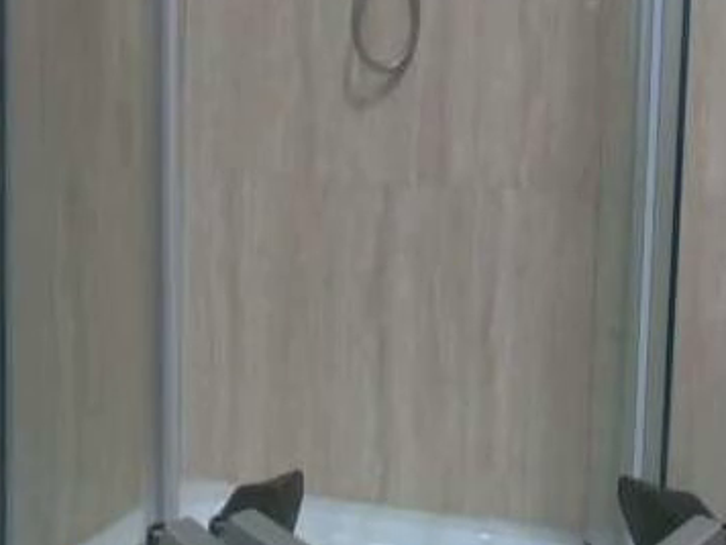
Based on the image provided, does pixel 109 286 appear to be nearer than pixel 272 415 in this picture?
Yes

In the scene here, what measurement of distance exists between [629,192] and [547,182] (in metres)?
0.390

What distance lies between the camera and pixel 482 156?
1163 millimetres

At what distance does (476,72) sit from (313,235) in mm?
369

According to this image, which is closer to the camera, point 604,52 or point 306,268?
point 604,52

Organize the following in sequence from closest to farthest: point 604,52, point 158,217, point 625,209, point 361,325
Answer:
point 158,217
point 625,209
point 604,52
point 361,325

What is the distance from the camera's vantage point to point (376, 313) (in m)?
1.212

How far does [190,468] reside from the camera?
1297 millimetres

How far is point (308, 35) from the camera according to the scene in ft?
4.093

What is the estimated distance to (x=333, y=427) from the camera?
4.043ft

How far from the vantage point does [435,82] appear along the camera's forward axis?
3.892 feet

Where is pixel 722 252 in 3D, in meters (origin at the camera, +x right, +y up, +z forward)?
(0.602, 0.026, 1.058)

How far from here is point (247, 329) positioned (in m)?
1.274

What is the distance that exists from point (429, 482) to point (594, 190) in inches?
19.00

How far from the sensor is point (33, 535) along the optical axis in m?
0.489

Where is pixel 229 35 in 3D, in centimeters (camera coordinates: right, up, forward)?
(-24.7, 33.4, 128.7)

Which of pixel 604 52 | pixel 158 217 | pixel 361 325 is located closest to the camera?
pixel 158 217

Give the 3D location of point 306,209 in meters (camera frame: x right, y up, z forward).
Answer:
(-0.099, 0.087, 1.247)

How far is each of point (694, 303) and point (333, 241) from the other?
631 millimetres

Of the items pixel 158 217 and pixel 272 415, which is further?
pixel 272 415

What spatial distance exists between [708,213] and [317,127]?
0.696 meters

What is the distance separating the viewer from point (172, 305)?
19.04 inches

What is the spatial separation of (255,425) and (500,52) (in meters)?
0.679
